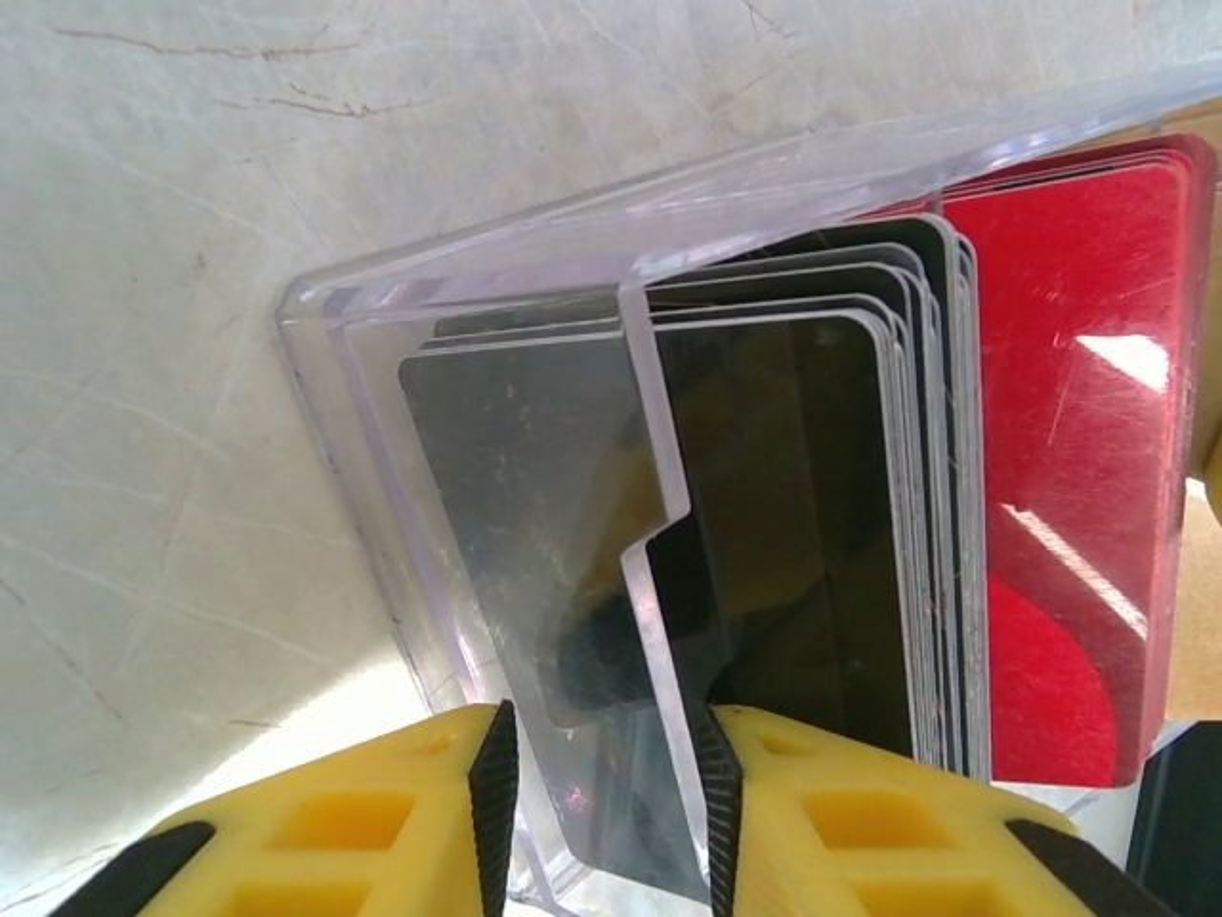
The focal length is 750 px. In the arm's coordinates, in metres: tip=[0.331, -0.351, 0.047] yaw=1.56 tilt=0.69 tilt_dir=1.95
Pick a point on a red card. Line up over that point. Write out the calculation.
Red card: at (1070, 480)
Going straight down, the gripper lands at: (604, 742)
Offset right in the picture ~ 0.047 m
Offset up in the picture ~ 0.033 m
Picture right, in the arm's axes = (cos(yaw), sin(yaw)) = (cos(1.56), sin(1.56)) = (0.011, 1.000)
Picture up, in the arm's axes = (-sin(yaw), cos(yaw)) = (-1.000, 0.011)
Move = offset right * picture right + offset up * picture up = 0.047 * (0.011, 1.000) + 0.033 * (-1.000, 0.011) = (-0.032, 0.047) m
Goal = tip + move = (0.331, -0.351) + (-0.032, 0.047) = (0.299, -0.304) m
Distance to move = sqrt((-0.032)**2 + 0.047**2) = 0.057 m
Already lined up (within 0.02 m)? 0.057 >= 0.02, so no
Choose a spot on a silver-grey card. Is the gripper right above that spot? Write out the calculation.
Silver-grey card: at (518, 537)
Going straight down, the gripper lands at: (604, 742)
Offset right in the picture ~ -0.006 m
Offset up in the picture ~ 0.026 m
Picture right, in the arm's axes = (cos(yaw), sin(yaw)) = (cos(1.56), sin(1.56)) = (0.011, 1.000)
Picture up, in the arm's axes = (-sin(yaw), cos(yaw)) = (-1.000, 0.011)
Move = offset right * picture right + offset up * picture up = -0.006 * (0.011, 1.000) + 0.026 * (-1.000, 0.011) = (-0.026, -0.006) m
Goal = tip + move = (0.331, -0.351) + (-0.026, -0.006) = (0.305, -0.357) m
Distance to move = sqrt((-0.026)**2 + (-0.006)**2) = 0.027 m
Lined up (within 0.02 m)? 0.027 >= 0.02, so no
